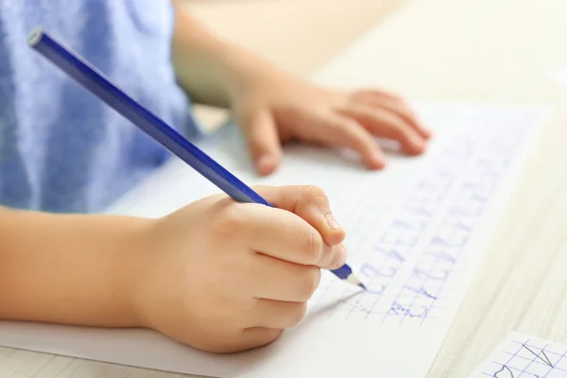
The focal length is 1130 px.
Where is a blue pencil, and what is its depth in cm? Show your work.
Position in the image: (152, 125)
Endpoints: (30, 34), (365, 289)
Span in the image = √((365 - 30)² + (289 - 34)²) = 421 px
Actual span ≈ 15.5 cm
Distance = focal length · actual span / span in the image = 1130 · 15.5 / 421 = 41.6 cm
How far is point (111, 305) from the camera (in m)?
0.459
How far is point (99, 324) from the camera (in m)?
0.463
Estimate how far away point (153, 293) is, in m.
0.447
